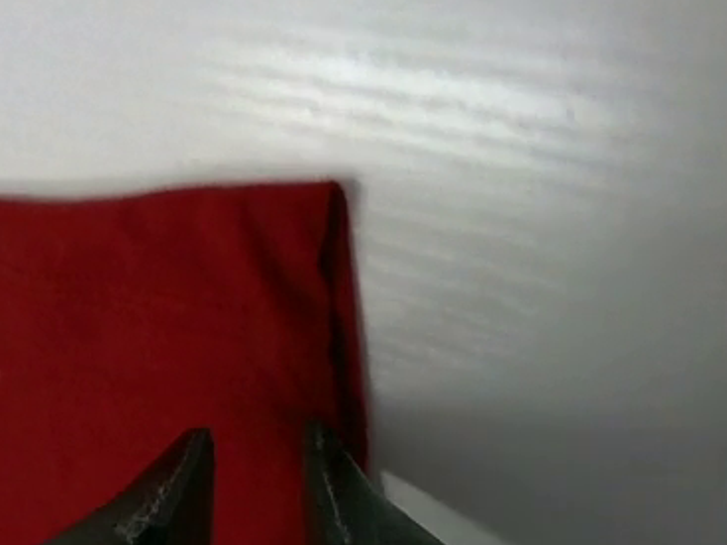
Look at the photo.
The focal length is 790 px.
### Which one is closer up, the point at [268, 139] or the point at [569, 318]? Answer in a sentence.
Of the point at [268, 139] and the point at [569, 318], the lower depth value goes to the point at [569, 318].

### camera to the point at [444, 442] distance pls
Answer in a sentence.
The depth of the point at [444, 442] is 14.4 centimeters.

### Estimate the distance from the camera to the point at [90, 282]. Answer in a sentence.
The point at [90, 282] lies at roughly 17.4 centimeters from the camera.

